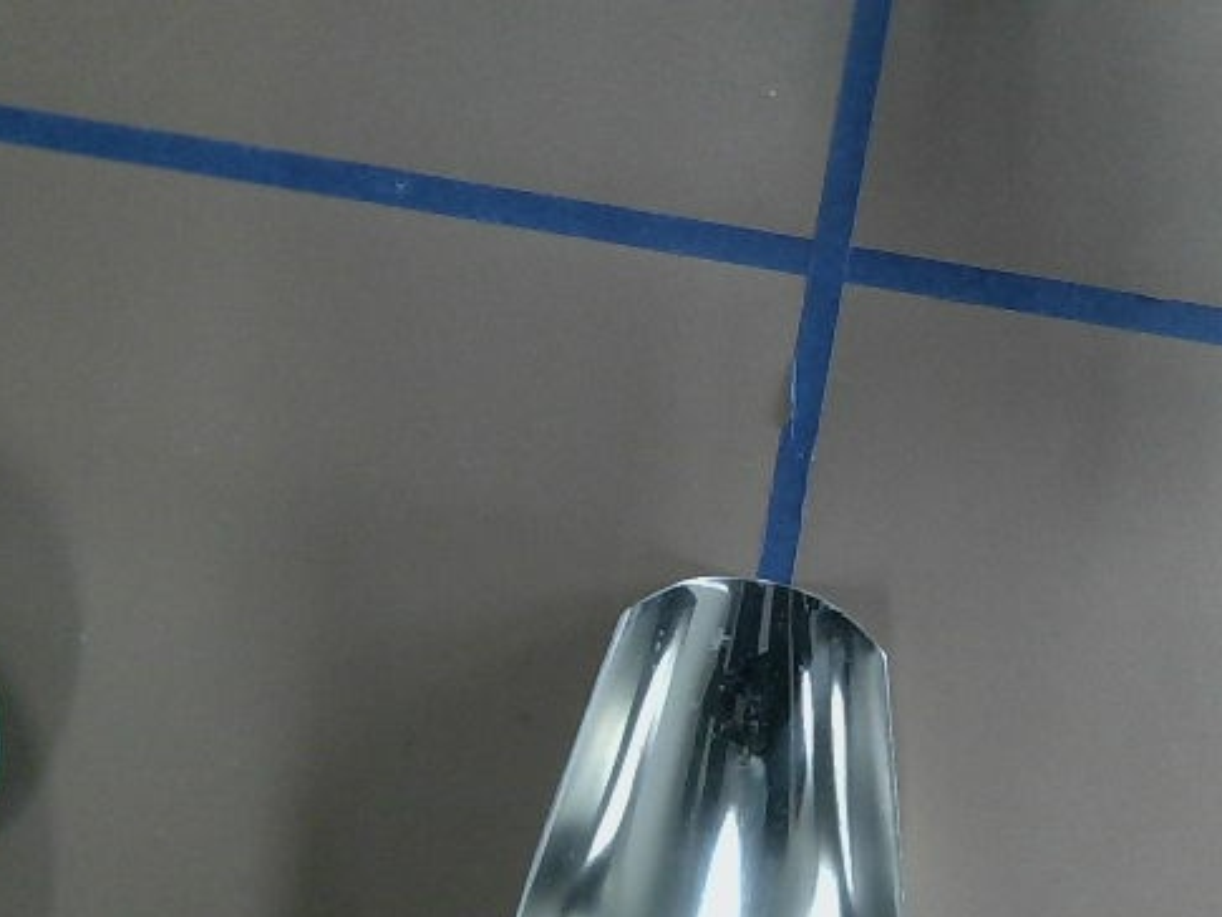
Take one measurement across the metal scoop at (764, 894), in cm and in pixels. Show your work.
Actual span ~ 9.6 cm
Opposite edges: (525, 894), (900, 894)
Span in the image = 900 - 525 = 375 px
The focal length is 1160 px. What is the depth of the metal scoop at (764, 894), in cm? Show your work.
Depth = focal length * actual span / span in the image = 1160 * 9.6 / 375 = 29.7 cm
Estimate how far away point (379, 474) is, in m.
0.32
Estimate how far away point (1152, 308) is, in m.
0.32
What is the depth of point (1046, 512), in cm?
31.9
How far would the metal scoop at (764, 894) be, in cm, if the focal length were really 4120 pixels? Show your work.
Depth = focal length * actual span / span in the image = 4120 * 9.6 / 375 = 105.5 cm
